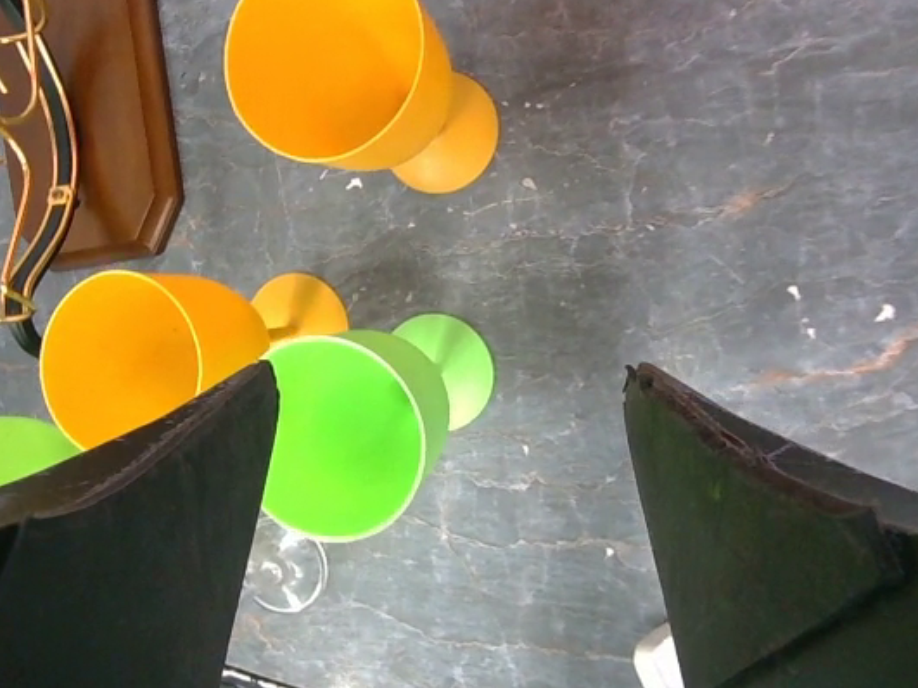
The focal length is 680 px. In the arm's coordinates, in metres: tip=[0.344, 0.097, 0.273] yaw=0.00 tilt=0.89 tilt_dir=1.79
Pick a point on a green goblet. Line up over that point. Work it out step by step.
Green goblet: at (344, 438)
Where the gripper would land: (564, 327)
Gap right in the image ≈ -0.092 m
Gap up in the image ≈ -0.049 m
Image right, in the arm's axes = (cos(yaw), sin(yaw)) = (cos(0.00), sin(0.00)) = (1.000, 0.000)
Image up, in the arm's axes = (-sin(yaw), cos(yaw)) = (0.000, 1.000)
Move = gap right × image right + gap up × image up = -0.092 × (1.000, 0.000) + (-0.049) × (0.000, 1.000) = (-0.092, -0.049) m
Target = tip + move = (0.344, 0.097) + (-0.092, -0.049) = (0.252, 0.048) m
Distance to move = √((-0.092)² + (-0.049)²) = 0.104 m
Lined up already (within 0.02 m)? 0.104 ≥ 0.02, so no
